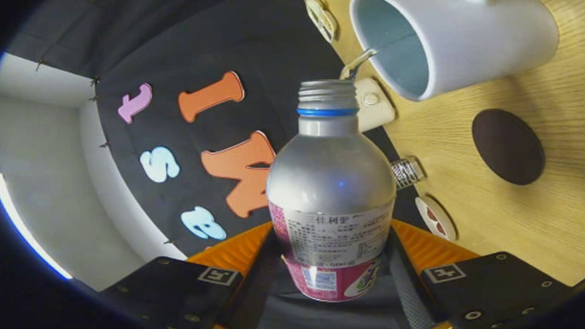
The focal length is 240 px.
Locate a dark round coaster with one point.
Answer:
(507, 146)

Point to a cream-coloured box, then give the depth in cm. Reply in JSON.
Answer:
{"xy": [373, 102], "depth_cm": 39.3}

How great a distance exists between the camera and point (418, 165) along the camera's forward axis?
424 mm

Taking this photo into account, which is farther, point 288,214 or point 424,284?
point 288,214

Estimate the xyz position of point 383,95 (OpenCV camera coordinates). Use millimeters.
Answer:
(161, -141, 389)

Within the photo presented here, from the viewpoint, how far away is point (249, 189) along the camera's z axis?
32.19 inches

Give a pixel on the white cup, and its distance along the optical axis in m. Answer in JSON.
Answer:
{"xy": [457, 39], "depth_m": 0.059}

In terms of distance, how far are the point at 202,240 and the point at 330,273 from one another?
95.7cm

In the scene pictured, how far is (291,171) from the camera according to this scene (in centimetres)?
10.3

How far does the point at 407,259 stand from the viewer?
91 mm

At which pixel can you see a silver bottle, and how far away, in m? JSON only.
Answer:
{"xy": [329, 173], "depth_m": 0.097}

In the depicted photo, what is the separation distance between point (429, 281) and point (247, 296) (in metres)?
0.068

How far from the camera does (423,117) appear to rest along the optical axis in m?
0.296

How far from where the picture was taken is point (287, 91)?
2.322ft

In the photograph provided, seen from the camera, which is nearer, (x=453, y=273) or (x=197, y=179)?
(x=453, y=273)

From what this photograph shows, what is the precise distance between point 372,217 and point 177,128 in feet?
2.744

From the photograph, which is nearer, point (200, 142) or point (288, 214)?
point (288, 214)

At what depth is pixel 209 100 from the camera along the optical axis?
739 millimetres

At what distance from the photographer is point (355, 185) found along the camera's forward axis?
0.095m

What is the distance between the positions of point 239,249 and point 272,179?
0.152 feet

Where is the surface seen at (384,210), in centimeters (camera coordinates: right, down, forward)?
(4.1, 2.5, 10.3)
